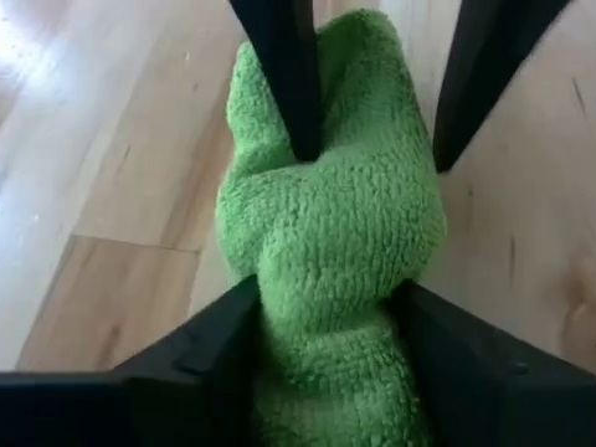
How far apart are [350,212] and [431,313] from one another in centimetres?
2.7

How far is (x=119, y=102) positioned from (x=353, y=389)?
4.30 inches

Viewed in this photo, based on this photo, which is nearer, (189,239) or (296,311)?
(296,311)

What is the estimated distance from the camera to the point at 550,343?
90 millimetres

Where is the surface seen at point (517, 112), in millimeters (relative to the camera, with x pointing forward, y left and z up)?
(119, -65, 33)

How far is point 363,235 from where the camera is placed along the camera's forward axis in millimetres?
84

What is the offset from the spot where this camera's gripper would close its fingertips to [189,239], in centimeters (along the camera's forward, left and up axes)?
(0.2, 4.0, 1.6)

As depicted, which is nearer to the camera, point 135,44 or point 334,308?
point 334,308

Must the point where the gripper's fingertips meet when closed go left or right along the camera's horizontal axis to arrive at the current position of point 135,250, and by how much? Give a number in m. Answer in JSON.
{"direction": "left", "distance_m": 0.054}

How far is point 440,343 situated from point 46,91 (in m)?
0.14

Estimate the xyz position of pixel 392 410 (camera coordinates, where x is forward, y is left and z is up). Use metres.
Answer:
(0.080, -0.019, -0.037)

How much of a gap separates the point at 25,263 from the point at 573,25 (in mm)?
182

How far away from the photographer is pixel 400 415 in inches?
3.16

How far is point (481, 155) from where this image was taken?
11.5cm

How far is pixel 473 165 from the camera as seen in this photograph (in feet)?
0.38

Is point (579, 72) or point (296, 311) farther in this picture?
point (579, 72)

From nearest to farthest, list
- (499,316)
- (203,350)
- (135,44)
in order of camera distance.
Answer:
(203,350) → (499,316) → (135,44)

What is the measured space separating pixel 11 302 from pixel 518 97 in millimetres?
156

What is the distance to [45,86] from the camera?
0.428 feet

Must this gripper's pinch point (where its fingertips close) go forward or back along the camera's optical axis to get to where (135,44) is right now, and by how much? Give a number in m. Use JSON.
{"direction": "forward", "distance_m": 0.027}

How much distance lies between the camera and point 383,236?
0.279 ft

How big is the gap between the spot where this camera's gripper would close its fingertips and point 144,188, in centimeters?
6.2

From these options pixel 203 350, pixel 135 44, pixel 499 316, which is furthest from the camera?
pixel 135 44

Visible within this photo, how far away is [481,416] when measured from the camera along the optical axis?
0.07 m

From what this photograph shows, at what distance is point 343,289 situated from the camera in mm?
83

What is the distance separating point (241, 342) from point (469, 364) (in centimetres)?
4.2

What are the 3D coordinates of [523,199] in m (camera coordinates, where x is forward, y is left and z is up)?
(0.110, -0.062, 0.007)
